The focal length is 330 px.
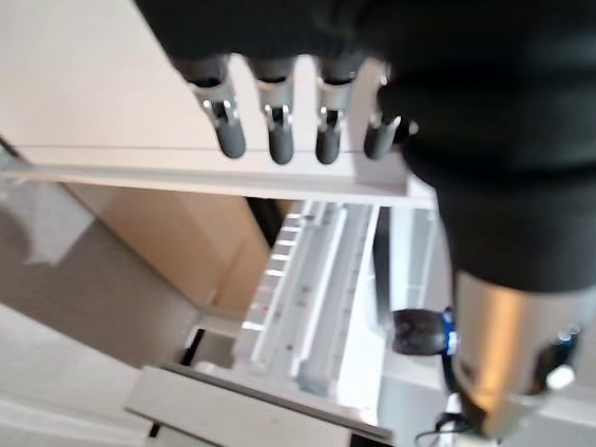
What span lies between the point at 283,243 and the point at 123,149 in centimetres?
31.2

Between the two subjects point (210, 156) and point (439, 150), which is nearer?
point (439, 150)

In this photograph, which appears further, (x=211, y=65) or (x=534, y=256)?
(x=211, y=65)

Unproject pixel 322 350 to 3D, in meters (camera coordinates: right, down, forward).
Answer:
(0.029, 0.150, 0.375)

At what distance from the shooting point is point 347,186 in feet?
1.399

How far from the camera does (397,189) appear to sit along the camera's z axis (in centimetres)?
39.6

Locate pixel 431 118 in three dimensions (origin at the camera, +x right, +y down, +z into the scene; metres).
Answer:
(0.024, -0.019, 0.060)

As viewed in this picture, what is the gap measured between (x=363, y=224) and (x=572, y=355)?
0.430 metres

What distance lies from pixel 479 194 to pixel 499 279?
0.024 meters

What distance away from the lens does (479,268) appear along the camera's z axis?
0.240 feet

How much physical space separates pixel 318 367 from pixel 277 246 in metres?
0.215

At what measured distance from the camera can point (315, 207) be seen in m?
0.545

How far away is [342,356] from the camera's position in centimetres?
36.2

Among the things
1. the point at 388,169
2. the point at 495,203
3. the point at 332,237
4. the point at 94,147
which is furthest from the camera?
the point at 94,147

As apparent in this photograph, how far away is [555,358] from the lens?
8.3 centimetres

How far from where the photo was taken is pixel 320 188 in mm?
436

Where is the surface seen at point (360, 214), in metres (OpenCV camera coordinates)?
(0.100, -0.014, 0.527)

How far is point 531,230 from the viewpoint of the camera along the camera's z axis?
0.195ft

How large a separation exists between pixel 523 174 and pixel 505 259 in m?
0.021

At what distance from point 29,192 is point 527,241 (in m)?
1.013

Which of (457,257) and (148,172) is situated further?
(148,172)

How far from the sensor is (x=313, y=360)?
369mm

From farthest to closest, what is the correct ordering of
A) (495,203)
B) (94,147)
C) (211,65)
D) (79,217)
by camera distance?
(79,217), (94,147), (211,65), (495,203)
